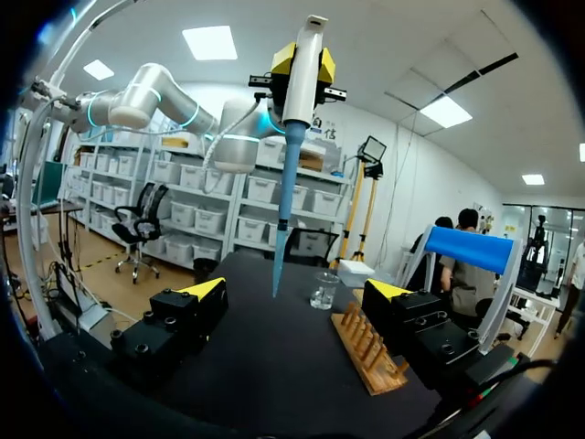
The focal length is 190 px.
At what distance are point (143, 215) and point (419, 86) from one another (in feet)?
11.105

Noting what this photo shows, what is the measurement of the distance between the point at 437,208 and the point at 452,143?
121.5 cm

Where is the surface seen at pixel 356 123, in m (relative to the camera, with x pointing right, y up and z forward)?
(0.864, 1.315, 2.490)

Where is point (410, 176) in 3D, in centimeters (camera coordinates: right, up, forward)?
(180.9, 59.4, 262.9)

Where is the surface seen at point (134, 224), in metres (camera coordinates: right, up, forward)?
(-1.386, -0.086, 1.222)

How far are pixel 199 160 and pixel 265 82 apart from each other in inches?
94.61

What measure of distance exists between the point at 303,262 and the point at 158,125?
2550mm

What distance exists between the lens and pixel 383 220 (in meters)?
2.595

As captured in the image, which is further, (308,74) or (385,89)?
(385,89)

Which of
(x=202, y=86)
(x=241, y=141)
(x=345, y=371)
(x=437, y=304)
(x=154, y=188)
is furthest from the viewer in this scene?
(x=202, y=86)

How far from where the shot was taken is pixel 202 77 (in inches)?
83.34

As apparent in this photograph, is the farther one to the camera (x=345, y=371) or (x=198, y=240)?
(x=198, y=240)

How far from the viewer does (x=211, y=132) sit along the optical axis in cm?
55.2

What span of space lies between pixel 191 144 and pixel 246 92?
3.892ft

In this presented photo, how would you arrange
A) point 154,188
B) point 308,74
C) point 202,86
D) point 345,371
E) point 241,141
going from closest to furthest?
point 308,74 → point 345,371 → point 241,141 → point 154,188 → point 202,86

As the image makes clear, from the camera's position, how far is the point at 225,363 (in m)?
0.205

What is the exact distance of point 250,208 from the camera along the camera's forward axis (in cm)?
226.9

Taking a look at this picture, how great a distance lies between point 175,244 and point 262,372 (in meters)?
2.030

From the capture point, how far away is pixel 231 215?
1889mm

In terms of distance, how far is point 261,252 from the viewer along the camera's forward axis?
2.104m

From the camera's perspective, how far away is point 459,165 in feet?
9.011

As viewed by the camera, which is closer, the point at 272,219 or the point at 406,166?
the point at 272,219

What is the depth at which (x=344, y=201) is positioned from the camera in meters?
2.229
